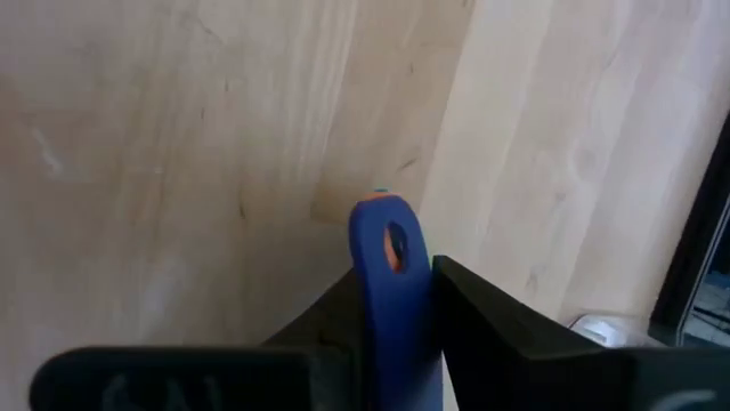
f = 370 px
Estimate the distance from the camera to the spot at pixel column 572, row 48. (Unit: inches) Just the number.
7.0
Measure the straight-line distance from the spot at pixel column 230, row 202 to the spot at pixel column 572, row 48. (Unit: inches) Just the number.
6.9
Looking at this photo, what's the depth of the spot at pixel column 370, row 271? (Unit: inches) Just the number.
3.2
does the spot at pixel column 276, row 88 exceed 1.8 inches in distance from the camera
(Y/N)
Y
How far apart, point to point, are the spot at pixel column 286, row 146 and the spot at pixel column 289, row 178? (Unit: inches) Just the number.
0.4
The spot at pixel column 297, row 145 — depth? (Unit: inches) Just the number.
4.7
From the camera, how far is the spot at pixel column 230, row 202? (Unit: inches) Just the number.
4.5
